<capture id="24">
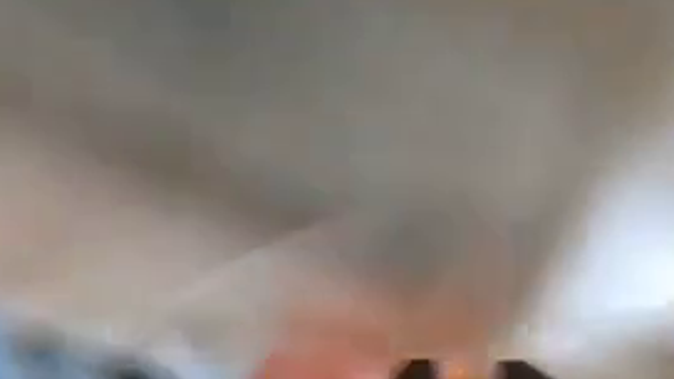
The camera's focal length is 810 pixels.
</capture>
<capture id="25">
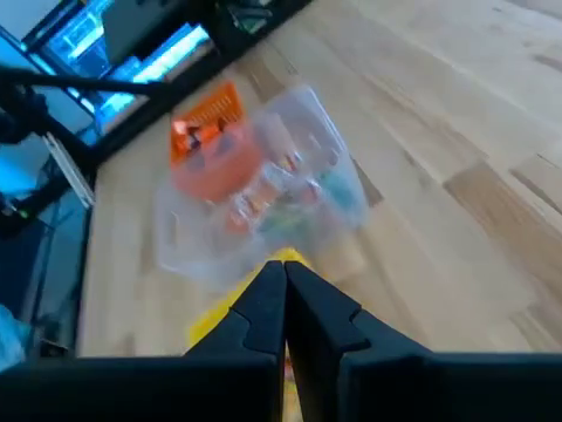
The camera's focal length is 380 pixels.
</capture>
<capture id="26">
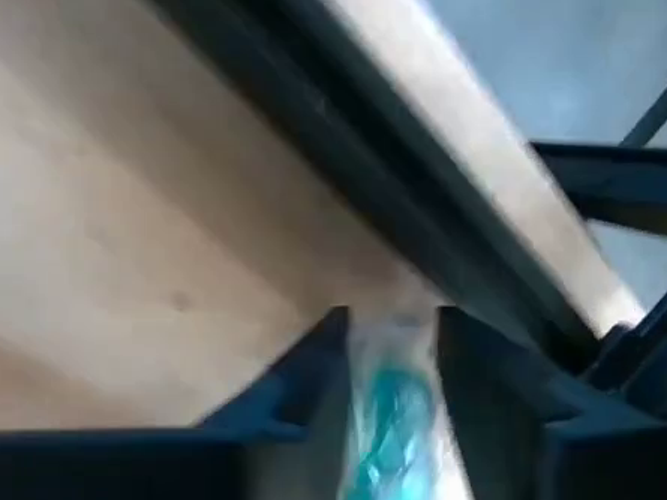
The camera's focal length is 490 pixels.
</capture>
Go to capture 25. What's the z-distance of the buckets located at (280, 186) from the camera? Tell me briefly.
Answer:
Roughly 0.397 m from the viewpoint.
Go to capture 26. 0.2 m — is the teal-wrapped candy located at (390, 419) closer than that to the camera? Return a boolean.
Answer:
true
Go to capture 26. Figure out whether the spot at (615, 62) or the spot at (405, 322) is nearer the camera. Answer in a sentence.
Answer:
The closer one is the spot at (405, 322).
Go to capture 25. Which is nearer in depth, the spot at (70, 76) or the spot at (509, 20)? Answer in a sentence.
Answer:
The spot at (509, 20) sits closer.
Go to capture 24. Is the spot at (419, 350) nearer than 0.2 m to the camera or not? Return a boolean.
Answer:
true
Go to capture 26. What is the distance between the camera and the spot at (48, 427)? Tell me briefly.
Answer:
0.101 m, roughly.
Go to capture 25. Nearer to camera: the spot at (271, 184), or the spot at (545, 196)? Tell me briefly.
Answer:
The spot at (545, 196), I think.
